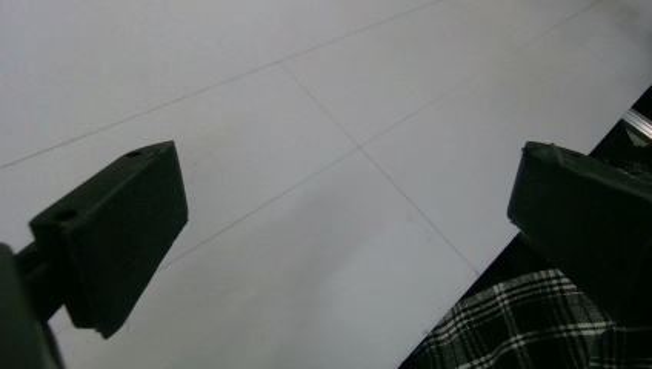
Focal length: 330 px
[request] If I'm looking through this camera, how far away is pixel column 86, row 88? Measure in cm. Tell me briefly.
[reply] Pixel column 86, row 88 lies at roughly 20.5 cm from the camera.
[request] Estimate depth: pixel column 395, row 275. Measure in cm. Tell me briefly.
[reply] Pixel column 395, row 275 lies at roughly 18.5 cm from the camera.
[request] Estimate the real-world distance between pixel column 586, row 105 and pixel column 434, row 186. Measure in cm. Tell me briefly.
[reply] Pixel column 586, row 105 and pixel column 434, row 186 are 19.9 cm apart.
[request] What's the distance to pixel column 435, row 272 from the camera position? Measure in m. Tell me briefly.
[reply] Pixel column 435, row 272 sits 0.191 m from the camera.
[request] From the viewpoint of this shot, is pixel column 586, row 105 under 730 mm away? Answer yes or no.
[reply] Yes
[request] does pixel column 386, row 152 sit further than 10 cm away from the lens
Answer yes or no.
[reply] Yes
